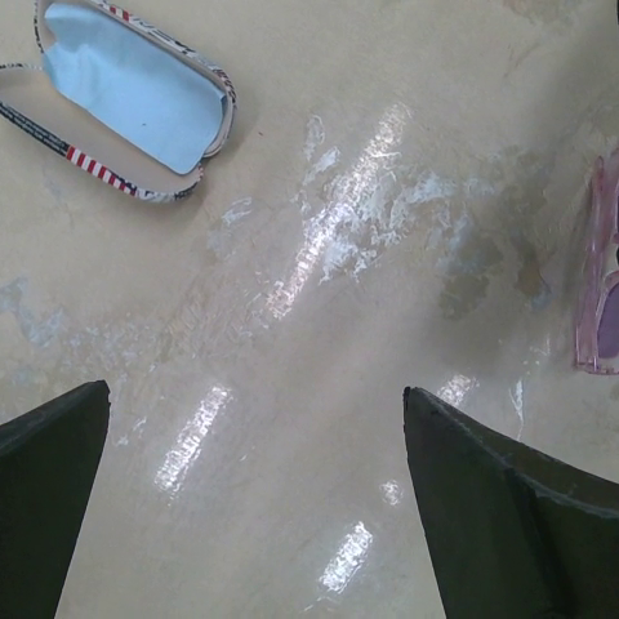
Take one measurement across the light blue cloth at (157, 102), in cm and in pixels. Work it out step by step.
Physical span ≈ 13.7 cm
Opposite edges: (54, 34), (213, 140)
Span in the image = √((213 − 54)² + (140 − 34)²) = 191 px
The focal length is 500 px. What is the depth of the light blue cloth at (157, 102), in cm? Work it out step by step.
Distance = focal length × physical span ÷ span in the image = 500 × 13.7 ÷ 191 = 35.9 cm
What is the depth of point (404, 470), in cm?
33.0
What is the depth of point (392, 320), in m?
0.337
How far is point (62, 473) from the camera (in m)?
0.115
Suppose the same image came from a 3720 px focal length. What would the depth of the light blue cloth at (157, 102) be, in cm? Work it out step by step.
Distance = focal length × physical span ÷ span in the image = 3720 × 13.7 ÷ 191 = 266.8 cm
